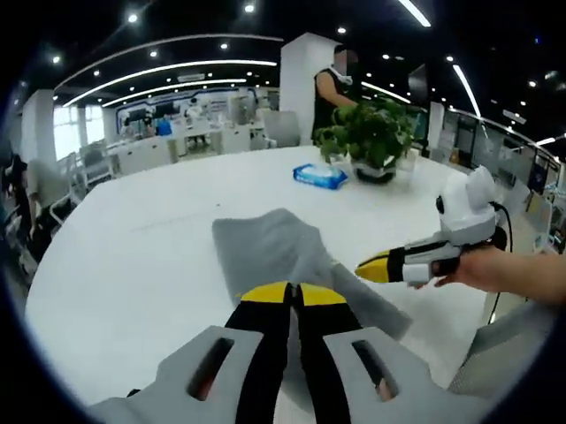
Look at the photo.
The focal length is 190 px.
What's the length of the vector from point column 432, row 262 to point column 150, row 225?
(A) 41.1in
(B) 21.2in

(B) 21.2in

Any idea how far point column 198, row 331 is from point column 256, row 55?
(A) 199.0in
(B) 297.1in

(A) 199.0in

Along the viewing direction, how far away is point column 162, row 203?
(A) 25.7in
(B) 18.2in

(B) 18.2in

I'd like the distance from the camera to point column 209, row 192.
(A) 21.1in
(B) 3.6in
(C) 11.7in
(D) 6.5in

(A) 21.1in

Tell me: point column 256, row 55 or point column 432, row 262, which is nearer the camera?
(A) point column 432, row 262
(B) point column 256, row 55

(A) point column 432, row 262

I'm wondering how far point column 256, row 333 is from point column 209, row 192.
(A) 5.1in
(B) 13.2in
(C) 21.2in
(D) 8.2in

(C) 21.2in

